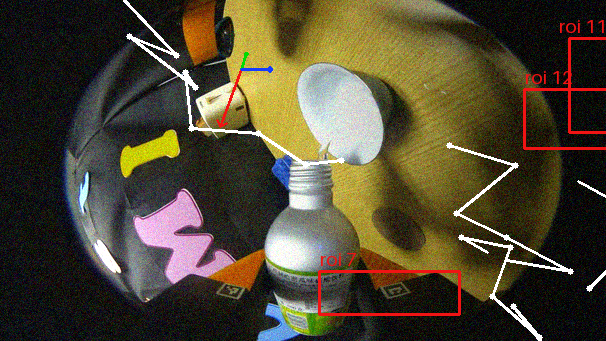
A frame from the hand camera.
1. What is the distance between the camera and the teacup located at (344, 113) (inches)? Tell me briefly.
Close to 4.5in.
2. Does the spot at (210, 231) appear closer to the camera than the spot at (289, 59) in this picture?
no
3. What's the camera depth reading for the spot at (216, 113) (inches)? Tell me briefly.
The camera is 18.9in from the spot at (216, 113).
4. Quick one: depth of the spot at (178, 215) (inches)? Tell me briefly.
Estimated at 16.6in.
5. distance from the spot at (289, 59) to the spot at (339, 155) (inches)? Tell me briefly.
Somewhere around 7.2in.
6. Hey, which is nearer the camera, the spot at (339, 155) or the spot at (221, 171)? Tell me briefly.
The spot at (339, 155), I think.
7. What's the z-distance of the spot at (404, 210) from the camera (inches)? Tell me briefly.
Looks like 6.8in.
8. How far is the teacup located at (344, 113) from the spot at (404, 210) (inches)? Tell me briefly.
About 6.0in.
